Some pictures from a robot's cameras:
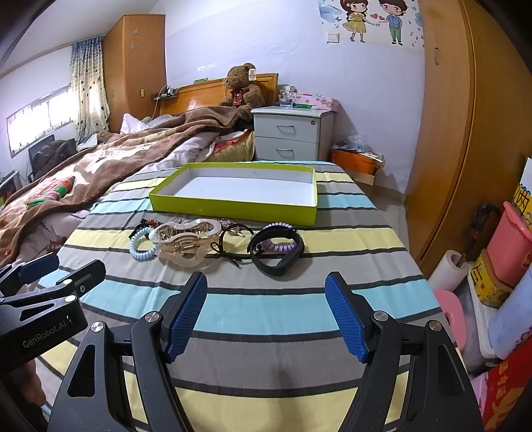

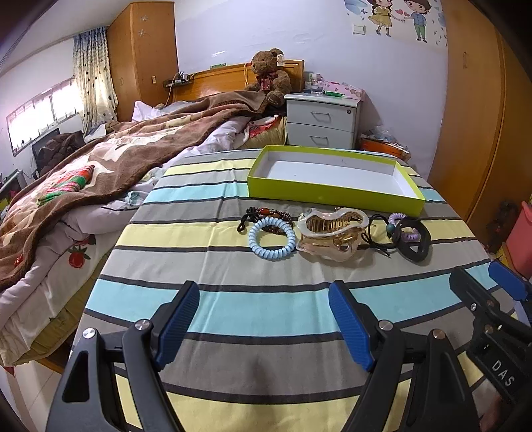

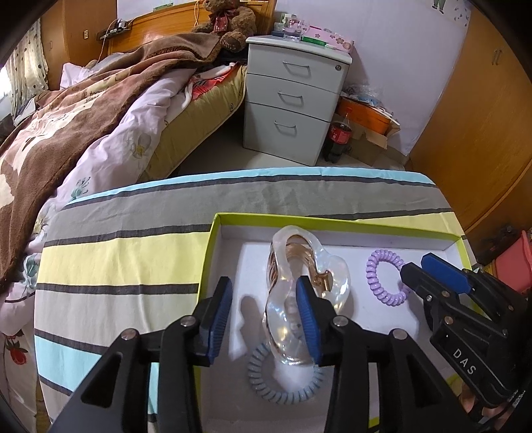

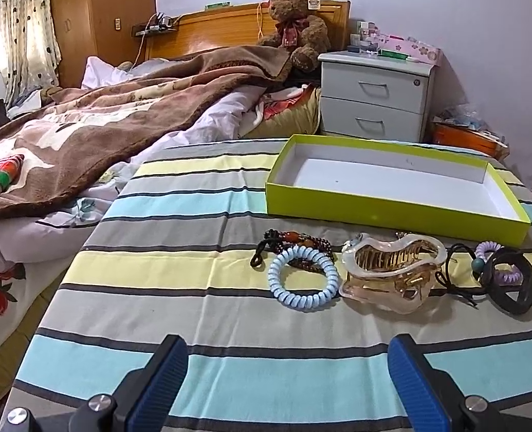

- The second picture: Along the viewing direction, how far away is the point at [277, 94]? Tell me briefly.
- It's 99.1 centimetres away.
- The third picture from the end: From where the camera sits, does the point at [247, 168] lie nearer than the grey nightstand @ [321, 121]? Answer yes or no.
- Yes
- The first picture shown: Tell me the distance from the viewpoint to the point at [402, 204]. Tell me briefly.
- I'd say 128.5 centimetres.
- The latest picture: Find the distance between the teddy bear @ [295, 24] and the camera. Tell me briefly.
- I'd say 116.4 centimetres.
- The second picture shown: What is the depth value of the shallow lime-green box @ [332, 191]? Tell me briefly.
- I'd estimate 26.4 centimetres.
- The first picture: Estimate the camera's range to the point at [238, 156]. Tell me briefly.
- It's about 109.9 centimetres away.
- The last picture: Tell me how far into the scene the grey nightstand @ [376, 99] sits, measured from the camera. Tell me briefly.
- Roughly 102.0 centimetres.
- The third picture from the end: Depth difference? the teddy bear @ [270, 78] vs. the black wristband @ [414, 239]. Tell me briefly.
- 81.7 centimetres behind.
